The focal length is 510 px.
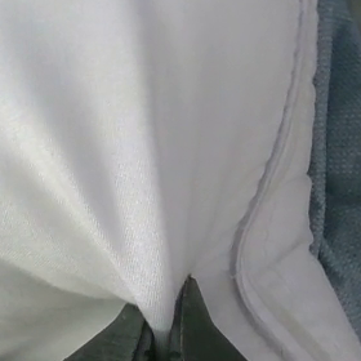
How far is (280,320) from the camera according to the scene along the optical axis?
0.503 ft

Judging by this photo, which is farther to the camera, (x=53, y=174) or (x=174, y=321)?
(x=53, y=174)

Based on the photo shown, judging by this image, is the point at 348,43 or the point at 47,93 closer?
the point at 47,93

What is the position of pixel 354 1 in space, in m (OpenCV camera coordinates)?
(0.093, -0.096, 0.279)

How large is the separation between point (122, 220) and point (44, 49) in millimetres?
51

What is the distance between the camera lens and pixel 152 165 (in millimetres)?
121

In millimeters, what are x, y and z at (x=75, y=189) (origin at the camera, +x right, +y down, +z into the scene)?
(-26, 2, 126)

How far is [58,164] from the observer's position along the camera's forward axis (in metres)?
0.128

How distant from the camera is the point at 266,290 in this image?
6.09 inches

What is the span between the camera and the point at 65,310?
144 millimetres

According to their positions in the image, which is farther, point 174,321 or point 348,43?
point 348,43

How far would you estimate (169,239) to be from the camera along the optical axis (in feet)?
0.393

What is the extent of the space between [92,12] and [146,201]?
0.052 metres

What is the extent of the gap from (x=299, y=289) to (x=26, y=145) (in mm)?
96

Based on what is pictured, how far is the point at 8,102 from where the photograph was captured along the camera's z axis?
13.5 cm

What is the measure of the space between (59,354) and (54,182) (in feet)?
0.184

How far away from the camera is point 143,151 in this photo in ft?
0.402
